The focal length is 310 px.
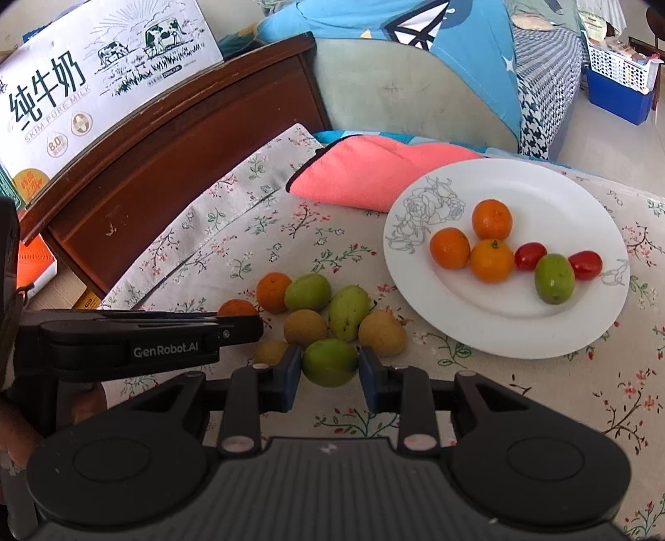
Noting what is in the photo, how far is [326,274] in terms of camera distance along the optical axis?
25.3cm

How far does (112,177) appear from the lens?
28.6cm

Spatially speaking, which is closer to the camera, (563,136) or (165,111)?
(165,111)

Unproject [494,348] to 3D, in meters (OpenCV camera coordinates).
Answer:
(0.096, 0.039, 0.158)

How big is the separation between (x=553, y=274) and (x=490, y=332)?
0.187 feet

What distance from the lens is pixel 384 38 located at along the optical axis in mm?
309

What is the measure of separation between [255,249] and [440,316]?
197 millimetres

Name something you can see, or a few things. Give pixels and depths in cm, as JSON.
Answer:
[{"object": "dark wooden headboard", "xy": [175, 167], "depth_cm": 34.1}, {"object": "round green jujube", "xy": [329, 362], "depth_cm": 13.0}]

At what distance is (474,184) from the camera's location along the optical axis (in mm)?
255

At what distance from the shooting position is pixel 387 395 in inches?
3.68

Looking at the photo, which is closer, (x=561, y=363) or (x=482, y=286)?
(x=561, y=363)

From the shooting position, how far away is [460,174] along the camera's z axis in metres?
0.262

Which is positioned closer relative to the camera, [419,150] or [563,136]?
[419,150]

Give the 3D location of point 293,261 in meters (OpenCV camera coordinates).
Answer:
(-0.031, -0.016, 0.278)

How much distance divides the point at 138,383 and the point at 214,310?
0.105 m

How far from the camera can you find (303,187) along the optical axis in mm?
322

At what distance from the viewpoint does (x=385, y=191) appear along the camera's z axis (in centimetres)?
28.3

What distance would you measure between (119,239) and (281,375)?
33.9 cm
